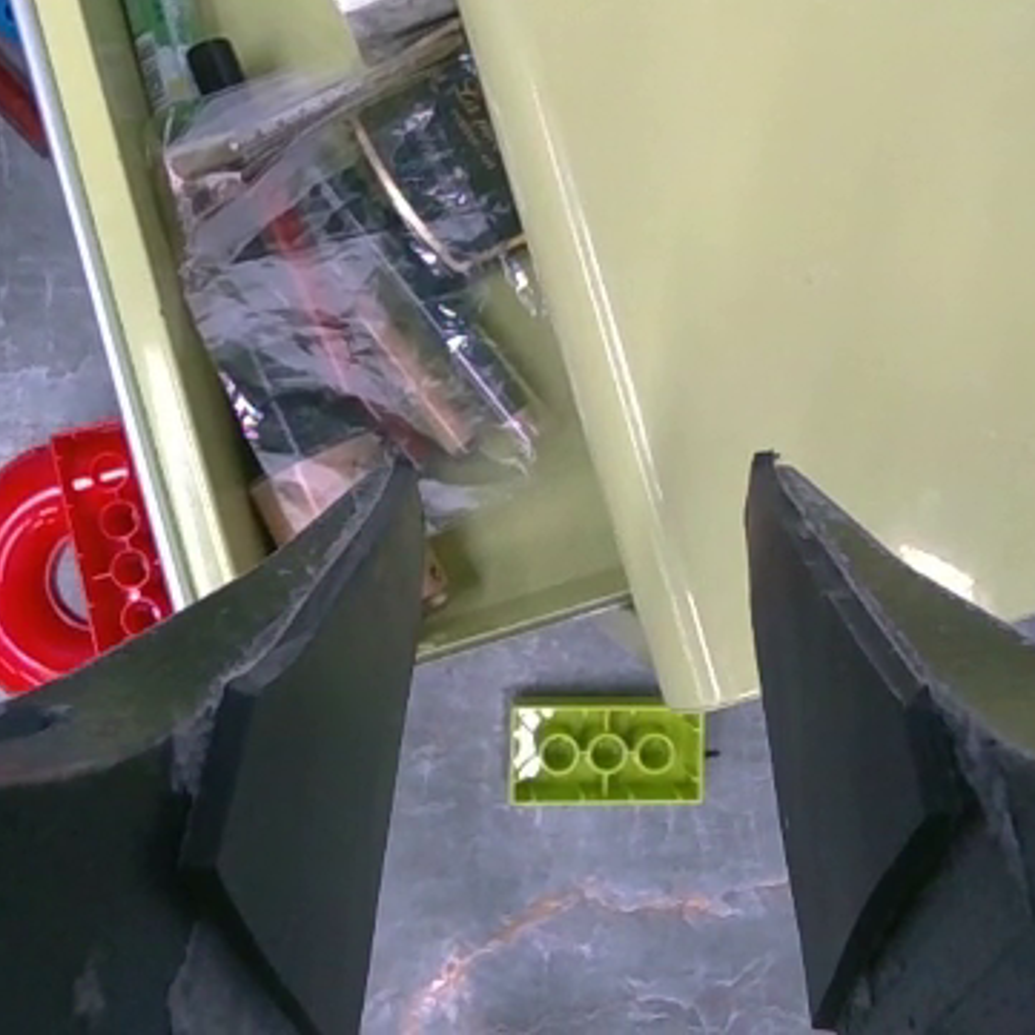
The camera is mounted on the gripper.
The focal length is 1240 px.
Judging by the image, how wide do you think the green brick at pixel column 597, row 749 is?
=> 3.5 cm
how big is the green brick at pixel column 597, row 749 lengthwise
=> 6.5 cm
